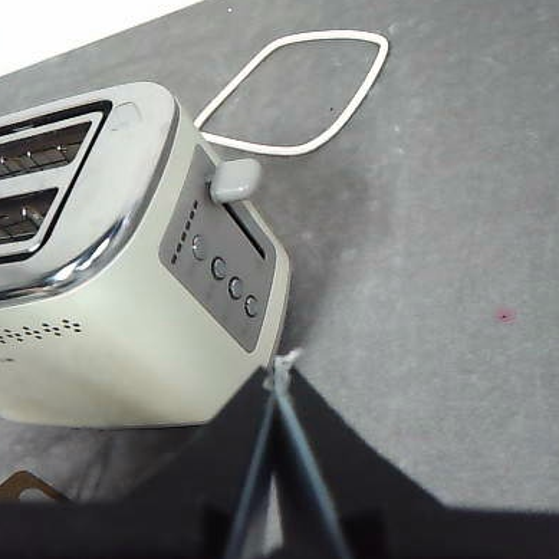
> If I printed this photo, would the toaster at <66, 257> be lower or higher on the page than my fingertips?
higher
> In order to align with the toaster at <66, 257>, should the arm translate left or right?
left
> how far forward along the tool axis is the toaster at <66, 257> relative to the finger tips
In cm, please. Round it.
17
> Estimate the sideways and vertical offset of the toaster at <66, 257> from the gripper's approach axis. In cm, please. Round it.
left by 10 and down by 4
